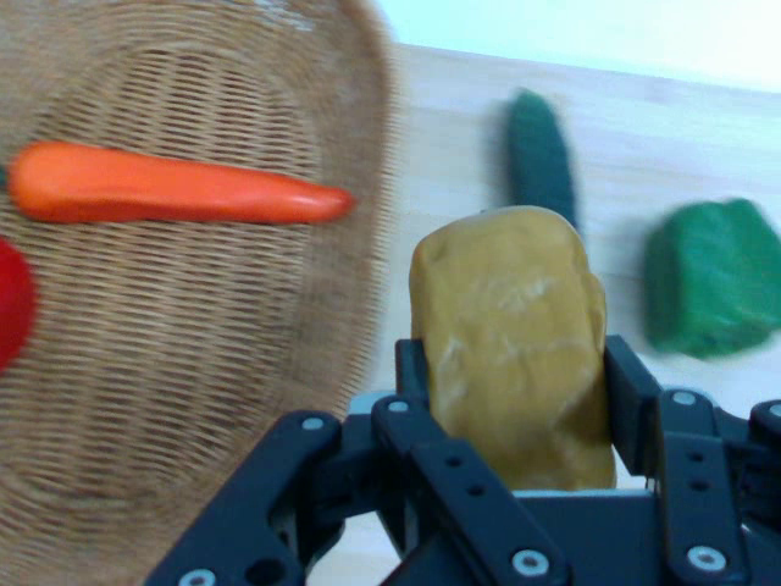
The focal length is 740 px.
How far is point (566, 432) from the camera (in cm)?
17.1
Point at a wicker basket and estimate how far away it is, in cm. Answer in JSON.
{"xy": [183, 402], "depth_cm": 38.2}
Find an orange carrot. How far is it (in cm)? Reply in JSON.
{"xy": [171, 186], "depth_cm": 39.4}
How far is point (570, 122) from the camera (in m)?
0.46
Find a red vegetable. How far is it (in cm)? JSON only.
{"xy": [11, 298], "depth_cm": 34.6}
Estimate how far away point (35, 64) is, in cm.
43.3
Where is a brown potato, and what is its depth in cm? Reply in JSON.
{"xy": [513, 336], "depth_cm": 18.0}
